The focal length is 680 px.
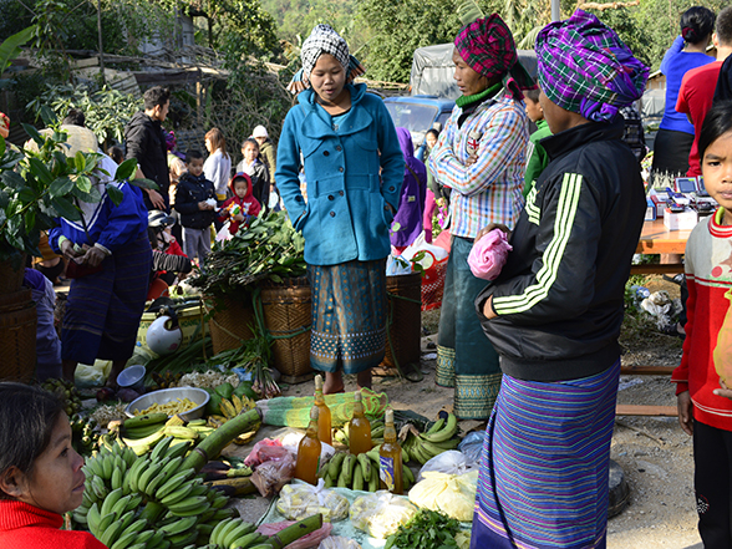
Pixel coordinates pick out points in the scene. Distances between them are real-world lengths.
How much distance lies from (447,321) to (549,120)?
6.26ft

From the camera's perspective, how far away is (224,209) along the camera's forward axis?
8.44 metres

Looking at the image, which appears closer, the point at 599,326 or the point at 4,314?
the point at 599,326

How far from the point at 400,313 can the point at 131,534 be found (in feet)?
9.88

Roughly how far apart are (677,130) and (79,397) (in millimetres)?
5242

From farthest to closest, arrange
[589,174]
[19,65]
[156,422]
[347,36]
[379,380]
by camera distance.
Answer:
[347,36]
[19,65]
[379,380]
[156,422]
[589,174]

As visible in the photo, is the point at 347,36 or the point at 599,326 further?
the point at 347,36

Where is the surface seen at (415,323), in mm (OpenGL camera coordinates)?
(382, -378, -5268)

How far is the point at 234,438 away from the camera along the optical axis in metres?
3.73

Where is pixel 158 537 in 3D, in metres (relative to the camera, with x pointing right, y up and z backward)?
(-0.77, -0.97, -2.49)

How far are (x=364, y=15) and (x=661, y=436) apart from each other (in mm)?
23278

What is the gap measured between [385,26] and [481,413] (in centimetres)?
2290

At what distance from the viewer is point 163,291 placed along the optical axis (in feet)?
19.5

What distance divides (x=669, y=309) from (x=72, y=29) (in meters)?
15.6

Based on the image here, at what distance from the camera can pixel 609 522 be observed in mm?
3173

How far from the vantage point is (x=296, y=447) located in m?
3.72

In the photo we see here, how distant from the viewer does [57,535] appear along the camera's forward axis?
1631 mm

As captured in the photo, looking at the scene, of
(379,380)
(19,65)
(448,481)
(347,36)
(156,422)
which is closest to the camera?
(448,481)

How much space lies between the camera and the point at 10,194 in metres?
4.21

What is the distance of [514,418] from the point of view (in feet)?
7.13

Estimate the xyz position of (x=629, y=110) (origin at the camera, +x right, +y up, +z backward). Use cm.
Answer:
(186, 116, -482)

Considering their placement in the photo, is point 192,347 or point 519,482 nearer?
point 519,482

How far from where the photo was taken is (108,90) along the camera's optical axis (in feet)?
46.4
